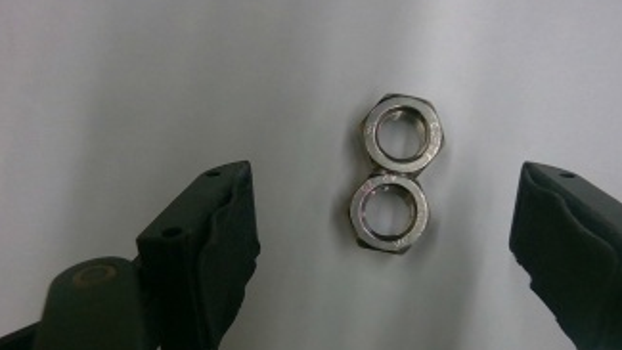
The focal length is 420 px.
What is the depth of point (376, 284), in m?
0.124
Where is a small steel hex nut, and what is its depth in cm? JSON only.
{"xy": [383, 182], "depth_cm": 11.5}
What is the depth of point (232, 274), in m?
0.087
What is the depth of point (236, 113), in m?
0.124
